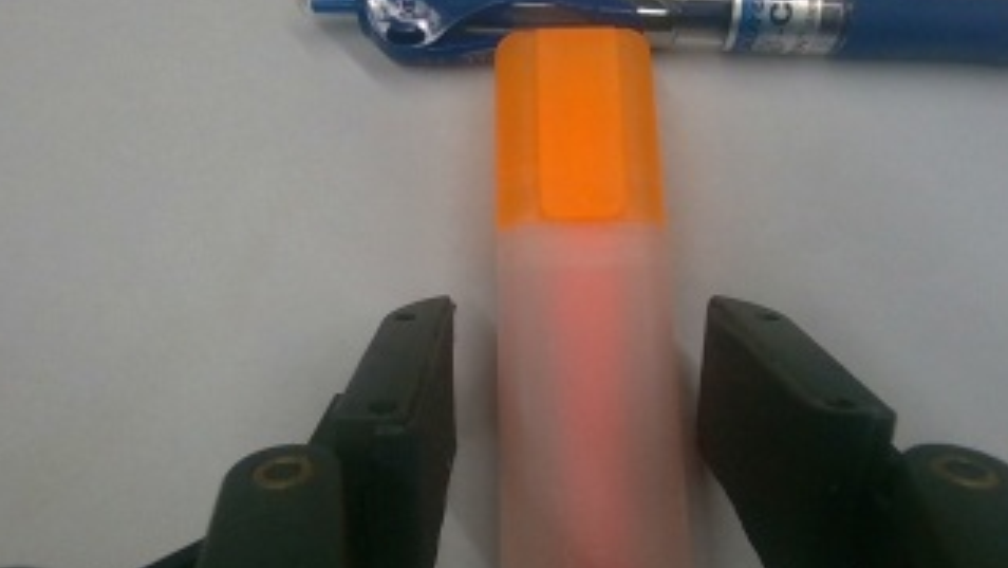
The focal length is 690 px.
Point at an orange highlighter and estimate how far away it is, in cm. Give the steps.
Pixel: (594, 521)
Endpoints: (498, 363), (673, 356)
Size in pixels = √((673 − 498)² + (363 − 356)²) = 175 px
True size ≈ 2.2 cm
Depth = focal length × true size / size in pixels = 690 × 2.2 / 175 = 8.7 cm
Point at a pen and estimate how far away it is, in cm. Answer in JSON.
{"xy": [435, 14], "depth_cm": 12.0}
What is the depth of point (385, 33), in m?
0.12
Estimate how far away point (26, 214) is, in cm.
11.8
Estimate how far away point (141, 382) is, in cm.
11.0
